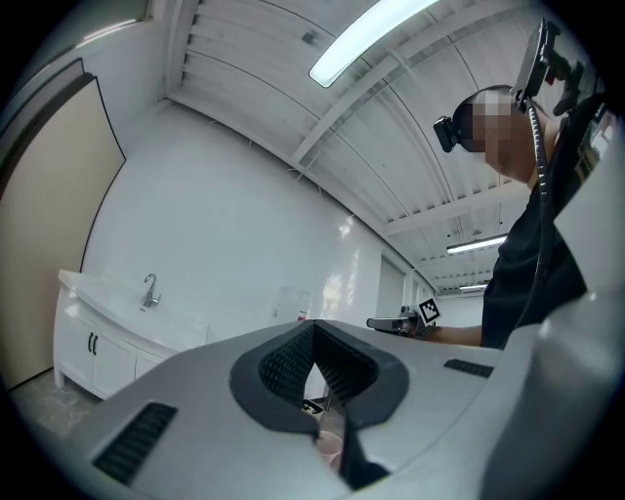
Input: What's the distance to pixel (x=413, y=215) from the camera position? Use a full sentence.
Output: Seen from the camera, pixel (x=413, y=215) lies at a depth of 2.10 metres.
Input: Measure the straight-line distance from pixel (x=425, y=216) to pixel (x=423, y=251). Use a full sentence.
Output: As the crow flies, pixel (x=425, y=216) to pixel (x=423, y=251) is 1.48 metres.
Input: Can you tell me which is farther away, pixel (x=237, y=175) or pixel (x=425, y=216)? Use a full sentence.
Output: Given pixel (x=237, y=175) and pixel (x=425, y=216), the farther one from the lens is pixel (x=425, y=216).
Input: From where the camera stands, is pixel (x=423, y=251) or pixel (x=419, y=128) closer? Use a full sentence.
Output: Between pixel (x=423, y=251) and pixel (x=419, y=128), the one that comes first in depth is pixel (x=419, y=128).
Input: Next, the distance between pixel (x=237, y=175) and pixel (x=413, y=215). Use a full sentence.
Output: A straight line from pixel (x=237, y=175) to pixel (x=413, y=215) would be 2.56 metres long.
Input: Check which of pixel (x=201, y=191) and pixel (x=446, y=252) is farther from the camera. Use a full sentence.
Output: Of pixel (x=201, y=191) and pixel (x=446, y=252), the camera is farther from pixel (x=446, y=252).
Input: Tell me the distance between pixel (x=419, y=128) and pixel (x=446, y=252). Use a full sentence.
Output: Between pixel (x=419, y=128) and pixel (x=446, y=252), the distance is 2.95 metres.
